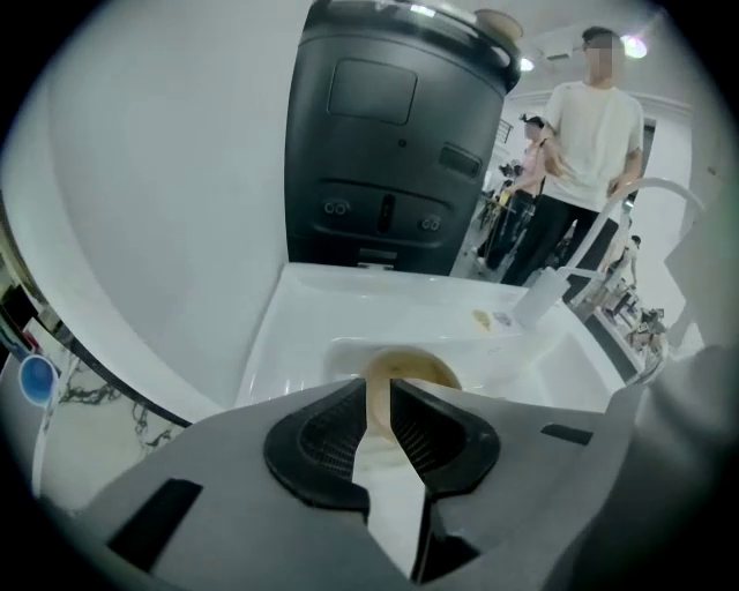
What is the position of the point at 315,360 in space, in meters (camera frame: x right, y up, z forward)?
(-0.059, -0.068, 0.166)

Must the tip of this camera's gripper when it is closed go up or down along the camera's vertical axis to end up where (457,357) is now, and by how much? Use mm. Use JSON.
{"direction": "down", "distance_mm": 43}

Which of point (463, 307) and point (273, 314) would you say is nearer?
point (273, 314)

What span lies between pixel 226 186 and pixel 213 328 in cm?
9.6

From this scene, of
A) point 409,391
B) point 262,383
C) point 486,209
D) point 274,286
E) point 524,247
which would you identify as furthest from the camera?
point 486,209

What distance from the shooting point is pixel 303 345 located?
17.2cm

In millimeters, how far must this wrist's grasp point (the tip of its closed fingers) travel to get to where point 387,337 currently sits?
102

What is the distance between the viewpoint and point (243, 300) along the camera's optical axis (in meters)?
0.132

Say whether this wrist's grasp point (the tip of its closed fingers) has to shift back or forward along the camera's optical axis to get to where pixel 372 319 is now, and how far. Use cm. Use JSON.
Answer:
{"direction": "forward", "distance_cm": 11.2}

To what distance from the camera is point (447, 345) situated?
235 mm

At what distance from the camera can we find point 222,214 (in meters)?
0.089

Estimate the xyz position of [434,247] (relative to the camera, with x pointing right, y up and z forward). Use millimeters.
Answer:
(167, 128, 463)

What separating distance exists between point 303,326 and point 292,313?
2.1 cm

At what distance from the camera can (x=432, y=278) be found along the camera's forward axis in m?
0.288

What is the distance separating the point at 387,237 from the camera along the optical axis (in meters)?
0.420

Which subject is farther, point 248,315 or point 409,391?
point 248,315

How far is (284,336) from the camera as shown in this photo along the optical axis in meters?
0.170

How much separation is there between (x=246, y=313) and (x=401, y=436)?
157mm

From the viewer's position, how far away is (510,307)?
0.999ft

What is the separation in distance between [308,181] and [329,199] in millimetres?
58

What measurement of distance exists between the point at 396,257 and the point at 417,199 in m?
0.159

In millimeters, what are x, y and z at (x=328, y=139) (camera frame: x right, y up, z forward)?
(-90, 304, 272)

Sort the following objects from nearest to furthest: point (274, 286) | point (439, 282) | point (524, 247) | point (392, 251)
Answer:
point (274, 286) → point (439, 282) → point (392, 251) → point (524, 247)

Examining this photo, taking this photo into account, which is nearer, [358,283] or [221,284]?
[221,284]

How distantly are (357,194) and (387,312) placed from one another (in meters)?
0.271

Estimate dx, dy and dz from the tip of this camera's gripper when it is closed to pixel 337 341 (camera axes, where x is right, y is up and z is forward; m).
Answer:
(-0.049, 0.000, 0.080)

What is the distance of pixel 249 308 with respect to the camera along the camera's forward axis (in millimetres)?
144
